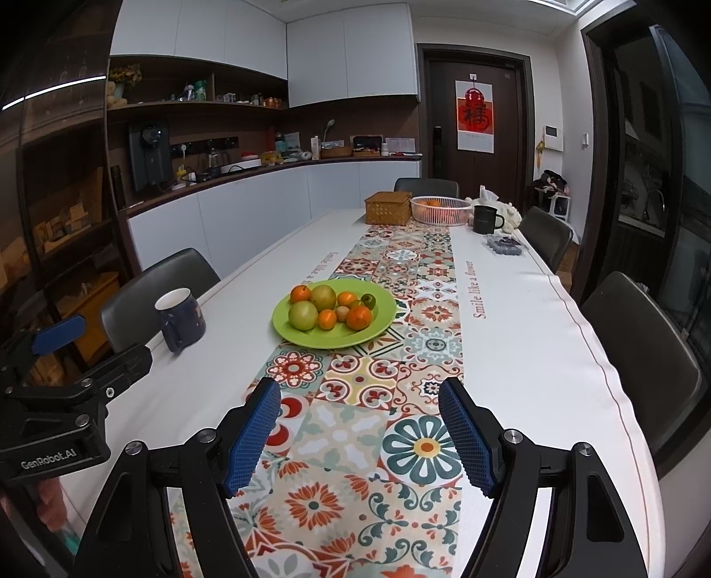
Prompt: What's the distance from my viewpoint to the black mug at (x=485, y=219)? Use a full sentence.
Response: The photo places the black mug at (x=485, y=219) at a depth of 872 mm.

Prompt: What's the distance from my viewpoint to the woven box at (x=388, y=208)? Use a full sentence.
Response: The photo places the woven box at (x=388, y=208) at a depth of 977 mm.

Prompt: What's the distance from my viewpoint to the dark blue mug at (x=181, y=319)? Use a full sentence.
Response: The photo places the dark blue mug at (x=181, y=319) at a depth of 411 mm.

Prompt: What's the distance from my viewpoint to the green plate at (x=293, y=340)? Use a full sentence.
Response: The photo places the green plate at (x=293, y=340) at a depth of 410 mm.

Prompt: What's the distance from my viewpoint to pixel (x=287, y=447)? Use a full sentence.
Response: The photo places pixel (x=287, y=447) at a depth of 275 mm.

Prompt: What's the distance from my viewpoint to pixel (x=286, y=139)? Use a full sentence.
Response: The photo places pixel (x=286, y=139) at a depth of 2147 mm.

